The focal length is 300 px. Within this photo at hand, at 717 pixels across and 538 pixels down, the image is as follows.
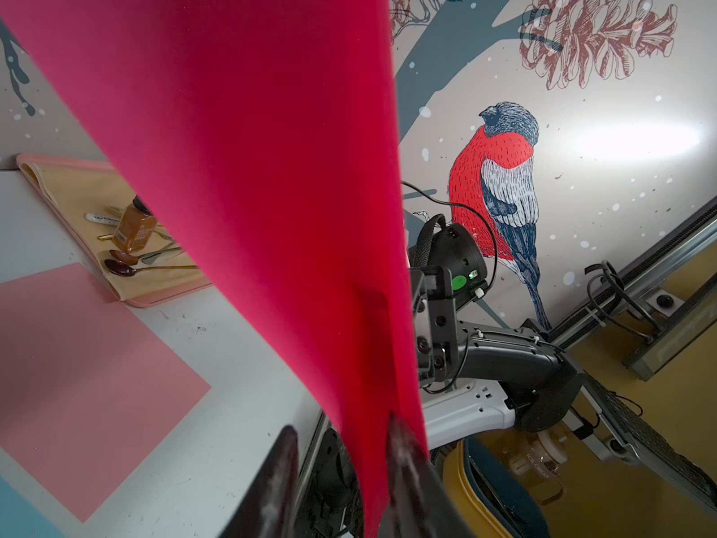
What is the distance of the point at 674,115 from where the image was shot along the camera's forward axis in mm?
550

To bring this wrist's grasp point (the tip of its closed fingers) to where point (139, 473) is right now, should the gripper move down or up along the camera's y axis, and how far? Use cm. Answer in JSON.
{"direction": "down", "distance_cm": 18.4}

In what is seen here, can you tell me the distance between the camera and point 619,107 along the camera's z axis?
0.559m

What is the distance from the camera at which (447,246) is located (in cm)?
27.4

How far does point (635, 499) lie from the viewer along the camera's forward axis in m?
0.777

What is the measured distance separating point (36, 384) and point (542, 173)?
850mm

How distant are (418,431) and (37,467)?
1.434ft

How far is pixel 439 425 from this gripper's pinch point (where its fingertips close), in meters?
0.383

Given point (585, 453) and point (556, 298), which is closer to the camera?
point (556, 298)

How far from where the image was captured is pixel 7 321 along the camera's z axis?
36.3cm

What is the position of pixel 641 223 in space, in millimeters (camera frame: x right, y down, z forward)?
(540, -82, 607)

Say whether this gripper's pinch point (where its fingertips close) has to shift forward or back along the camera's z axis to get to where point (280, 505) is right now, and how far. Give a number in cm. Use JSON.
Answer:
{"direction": "back", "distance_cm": 2.6}

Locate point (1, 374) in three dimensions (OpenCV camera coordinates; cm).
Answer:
(-41.3, 11.4, 32.8)

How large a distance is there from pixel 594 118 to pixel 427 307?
0.610m

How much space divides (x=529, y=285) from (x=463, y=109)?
14.76 inches

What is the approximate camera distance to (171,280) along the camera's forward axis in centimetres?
58.1

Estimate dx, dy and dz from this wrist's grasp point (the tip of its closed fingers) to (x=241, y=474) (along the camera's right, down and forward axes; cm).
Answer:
(-16.7, 23.2, 34.1)

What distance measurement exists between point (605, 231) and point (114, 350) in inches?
34.90

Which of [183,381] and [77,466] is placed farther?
[183,381]

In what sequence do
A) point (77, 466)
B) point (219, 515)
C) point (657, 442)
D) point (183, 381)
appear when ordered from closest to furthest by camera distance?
point (77, 466)
point (219, 515)
point (183, 381)
point (657, 442)

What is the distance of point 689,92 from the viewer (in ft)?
1.761

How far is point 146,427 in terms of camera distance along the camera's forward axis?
0.394 meters

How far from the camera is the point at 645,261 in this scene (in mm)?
607

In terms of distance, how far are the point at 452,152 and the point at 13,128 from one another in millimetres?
824

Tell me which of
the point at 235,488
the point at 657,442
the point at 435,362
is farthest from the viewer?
the point at 657,442

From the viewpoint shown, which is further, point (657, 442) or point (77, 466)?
point (657, 442)

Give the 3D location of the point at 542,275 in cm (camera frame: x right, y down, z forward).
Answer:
(39.1, 1.3, 66.7)
